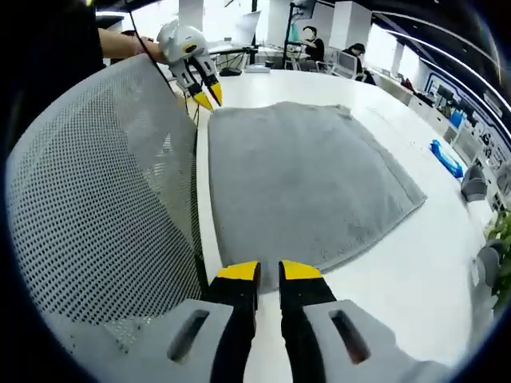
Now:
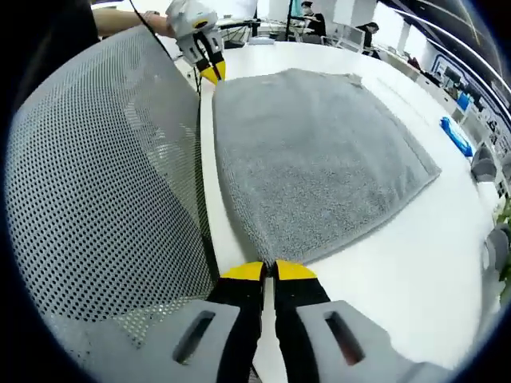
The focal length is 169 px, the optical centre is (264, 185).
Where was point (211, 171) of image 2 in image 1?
[205, 201]
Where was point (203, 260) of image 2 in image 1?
[195, 277]
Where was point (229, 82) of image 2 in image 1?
[224, 112]
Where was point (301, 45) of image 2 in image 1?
[295, 73]
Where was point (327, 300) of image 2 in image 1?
on the gripper
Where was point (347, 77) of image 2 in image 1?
[337, 108]
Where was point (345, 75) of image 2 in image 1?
[335, 106]
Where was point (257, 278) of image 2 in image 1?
on the gripper
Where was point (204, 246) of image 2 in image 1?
[197, 267]
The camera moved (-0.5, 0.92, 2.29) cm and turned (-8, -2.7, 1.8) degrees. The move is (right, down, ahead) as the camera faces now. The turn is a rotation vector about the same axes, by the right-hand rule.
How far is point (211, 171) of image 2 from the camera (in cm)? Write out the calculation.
Same point in image 1: (205, 201)
Lens distortion: small
Without the rotation = (205, 201) rotated by (8, 2.7, -1.8) degrees = (214, 179)
Parallax in y = 179 - 171 = 8 px, too small to triangulate
Depth by eye ≈ 18.1 cm
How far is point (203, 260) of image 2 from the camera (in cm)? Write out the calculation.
Same point in image 1: (195, 277)
Lens distortion: too large to triangulate
Depth by eye ≈ 13.6 cm
